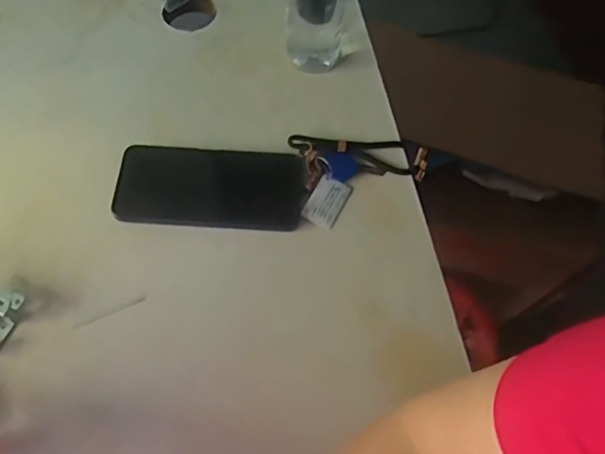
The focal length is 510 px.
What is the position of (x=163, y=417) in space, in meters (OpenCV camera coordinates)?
(-0.104, 0.143, 0.380)

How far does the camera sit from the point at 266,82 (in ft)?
1.766

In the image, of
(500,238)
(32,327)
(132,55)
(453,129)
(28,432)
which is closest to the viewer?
(28,432)

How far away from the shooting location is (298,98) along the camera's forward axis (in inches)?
21.14

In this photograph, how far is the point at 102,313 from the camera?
412mm

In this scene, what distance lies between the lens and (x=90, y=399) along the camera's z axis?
1.248 feet

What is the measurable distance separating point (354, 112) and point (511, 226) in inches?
21.16

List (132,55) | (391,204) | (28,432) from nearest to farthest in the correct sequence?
(28,432), (391,204), (132,55)

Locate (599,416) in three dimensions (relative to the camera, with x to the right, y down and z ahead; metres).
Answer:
(0.137, 0.087, 0.235)

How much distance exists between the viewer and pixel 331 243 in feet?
1.454

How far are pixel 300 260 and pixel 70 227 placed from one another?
202mm

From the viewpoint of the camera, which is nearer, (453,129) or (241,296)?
(241,296)

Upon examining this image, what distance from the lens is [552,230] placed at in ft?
3.063

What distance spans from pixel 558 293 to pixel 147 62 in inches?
34.21

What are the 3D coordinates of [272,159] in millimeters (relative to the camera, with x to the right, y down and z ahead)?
(-28, -63, 472)

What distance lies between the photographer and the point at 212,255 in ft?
1.426

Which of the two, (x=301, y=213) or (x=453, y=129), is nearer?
(x=301, y=213)

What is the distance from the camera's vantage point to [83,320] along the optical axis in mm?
409

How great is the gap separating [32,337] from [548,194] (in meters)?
0.815

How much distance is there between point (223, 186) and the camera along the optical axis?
45.6cm

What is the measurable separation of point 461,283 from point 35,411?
2.793 ft

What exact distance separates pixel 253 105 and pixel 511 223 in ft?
1.990

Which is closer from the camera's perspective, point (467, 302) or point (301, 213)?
point (301, 213)
